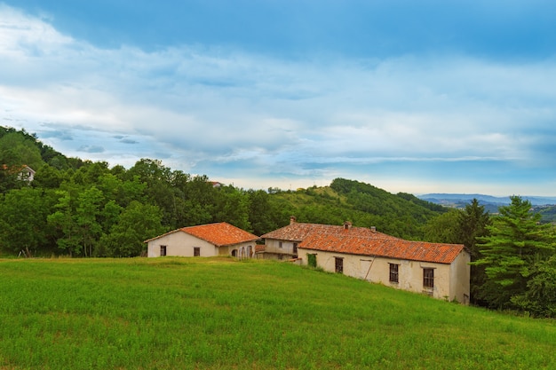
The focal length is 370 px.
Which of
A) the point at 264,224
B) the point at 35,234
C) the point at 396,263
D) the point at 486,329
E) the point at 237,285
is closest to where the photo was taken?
the point at 486,329

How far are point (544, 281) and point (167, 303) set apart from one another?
2363cm

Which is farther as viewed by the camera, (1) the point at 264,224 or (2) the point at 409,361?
(1) the point at 264,224

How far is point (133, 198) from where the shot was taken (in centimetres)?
5759

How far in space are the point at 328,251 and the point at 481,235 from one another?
1495 cm

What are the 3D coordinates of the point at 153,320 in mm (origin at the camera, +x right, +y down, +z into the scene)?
(-3998, 4354, 11719)

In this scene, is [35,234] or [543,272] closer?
[543,272]

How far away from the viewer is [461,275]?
1227 inches

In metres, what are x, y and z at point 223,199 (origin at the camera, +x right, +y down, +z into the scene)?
(-9.56, 2.49, 64.00)

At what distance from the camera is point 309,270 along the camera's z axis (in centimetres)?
3112

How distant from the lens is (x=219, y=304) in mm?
14523

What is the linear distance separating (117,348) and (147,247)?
34.4 metres

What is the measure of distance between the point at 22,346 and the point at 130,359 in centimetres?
285

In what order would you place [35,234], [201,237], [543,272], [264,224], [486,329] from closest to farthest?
[486,329], [543,272], [201,237], [35,234], [264,224]

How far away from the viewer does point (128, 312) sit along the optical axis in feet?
40.4

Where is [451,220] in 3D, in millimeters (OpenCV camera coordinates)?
(25531, 5224, 53781)

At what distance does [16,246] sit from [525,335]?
5662cm

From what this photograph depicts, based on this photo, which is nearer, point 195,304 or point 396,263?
point 195,304

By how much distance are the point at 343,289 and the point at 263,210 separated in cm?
4703

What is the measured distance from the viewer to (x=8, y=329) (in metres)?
9.99

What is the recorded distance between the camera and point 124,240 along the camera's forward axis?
42.8m

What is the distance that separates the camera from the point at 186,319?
12.1 m

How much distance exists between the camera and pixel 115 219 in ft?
169
